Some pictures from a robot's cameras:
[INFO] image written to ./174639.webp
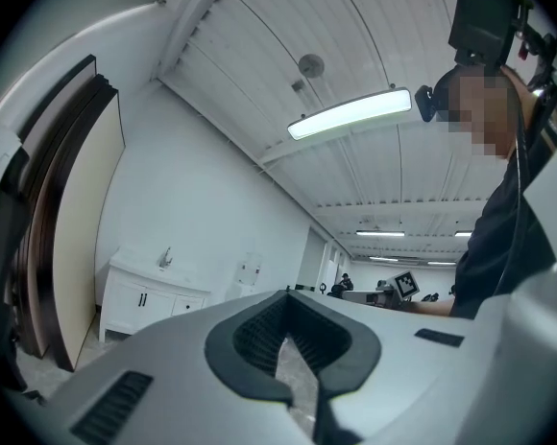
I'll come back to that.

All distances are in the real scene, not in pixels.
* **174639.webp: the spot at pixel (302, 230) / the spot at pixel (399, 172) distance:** 2.5 meters
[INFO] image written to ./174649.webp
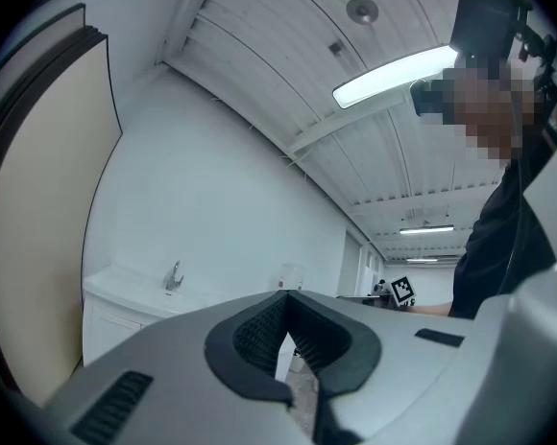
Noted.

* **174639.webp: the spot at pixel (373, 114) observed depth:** 0.9 meters
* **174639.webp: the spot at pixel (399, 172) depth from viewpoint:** 1.7 meters
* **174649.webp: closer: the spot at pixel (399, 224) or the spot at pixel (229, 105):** the spot at pixel (229, 105)
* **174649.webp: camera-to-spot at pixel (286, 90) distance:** 1.3 meters
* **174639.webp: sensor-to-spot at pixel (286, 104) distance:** 1.5 meters
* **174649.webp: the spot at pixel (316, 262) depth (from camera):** 2.4 meters
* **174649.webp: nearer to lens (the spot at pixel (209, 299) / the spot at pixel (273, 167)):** the spot at pixel (209, 299)
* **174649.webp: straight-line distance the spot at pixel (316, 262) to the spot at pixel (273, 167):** 1.7 meters
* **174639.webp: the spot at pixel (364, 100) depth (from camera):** 0.9 meters
